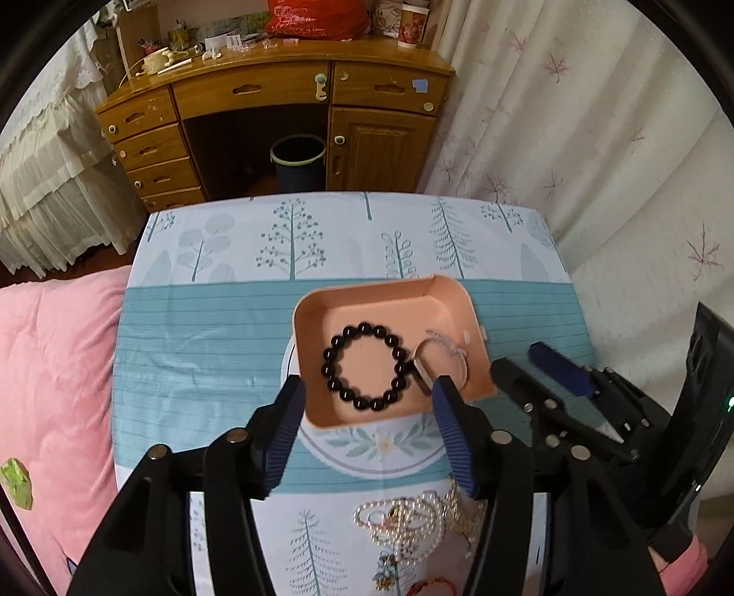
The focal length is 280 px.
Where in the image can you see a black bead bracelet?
[365,367]

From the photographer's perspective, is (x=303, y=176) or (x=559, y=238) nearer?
(x=559, y=238)

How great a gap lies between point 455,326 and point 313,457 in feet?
0.668

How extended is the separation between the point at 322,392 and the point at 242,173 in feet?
4.535

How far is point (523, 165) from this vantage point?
0.473 m

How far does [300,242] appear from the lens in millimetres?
333

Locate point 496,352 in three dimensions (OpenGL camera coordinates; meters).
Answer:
(0.155, -0.049, -0.306)

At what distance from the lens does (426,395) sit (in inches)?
10.83

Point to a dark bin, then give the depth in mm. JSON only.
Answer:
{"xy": [298, 161], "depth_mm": 1066}

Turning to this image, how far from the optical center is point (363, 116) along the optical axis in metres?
0.714

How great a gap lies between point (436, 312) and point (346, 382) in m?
0.129

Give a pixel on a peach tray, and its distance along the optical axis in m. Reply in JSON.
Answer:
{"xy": [321, 317], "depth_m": 0.294}

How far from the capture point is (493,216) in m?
0.395

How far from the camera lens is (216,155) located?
3.016ft

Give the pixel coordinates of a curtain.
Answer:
(620, 161)

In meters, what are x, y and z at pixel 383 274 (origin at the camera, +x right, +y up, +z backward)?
(0.022, 0.042, -0.328)

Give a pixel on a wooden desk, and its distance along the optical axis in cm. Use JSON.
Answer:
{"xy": [275, 92], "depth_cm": 60.0}

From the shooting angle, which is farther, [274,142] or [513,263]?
[274,142]

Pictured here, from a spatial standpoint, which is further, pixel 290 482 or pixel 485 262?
pixel 485 262

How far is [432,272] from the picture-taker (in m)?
0.338

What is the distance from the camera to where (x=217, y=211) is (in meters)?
0.340

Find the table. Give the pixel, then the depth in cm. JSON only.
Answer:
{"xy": [207, 330], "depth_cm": 27.7}

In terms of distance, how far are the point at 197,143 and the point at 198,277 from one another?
821mm
